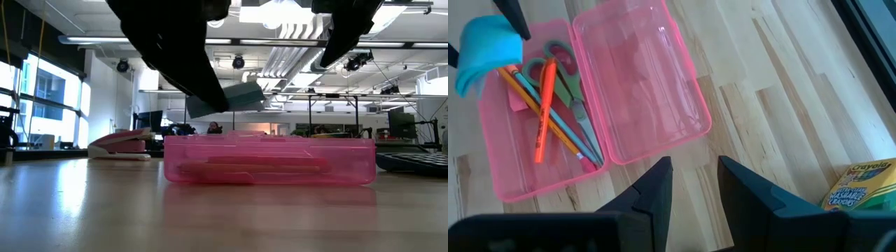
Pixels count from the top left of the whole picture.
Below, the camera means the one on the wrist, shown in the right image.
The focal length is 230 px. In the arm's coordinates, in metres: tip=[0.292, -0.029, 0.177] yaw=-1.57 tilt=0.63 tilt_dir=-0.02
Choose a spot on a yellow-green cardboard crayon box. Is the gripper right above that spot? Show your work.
Yellow-green cardboard crayon box: at (861, 184)
Going straight down, the gripper lands at: (680, 179)
Offset right in the image: about 0.202 m
Offset up in the image: about -0.005 m
Image right, in the arm's axes = (cos(yaw), sin(yaw)) = (cos(-1.57), sin(-1.57)) = (0.001, -1.000)
Image up, in the arm's axes = (-sin(yaw), cos(yaw)) = (1.000, 0.001)
Move = offset right * image right + offset up * image up = 0.202 * (0.001, -1.000) + (-0.005) * (1.000, 0.001) = (-0.005, -0.202) m
Target = tip + move = (0.292, -0.029) + (-0.005, -0.202) = (0.287, -0.231) m
Length of the move = sqrt((-0.005)^2 + (-0.202)^2) = 0.202 m
Lined up (within 0.02 m)? 0.202 >= 0.02, so no
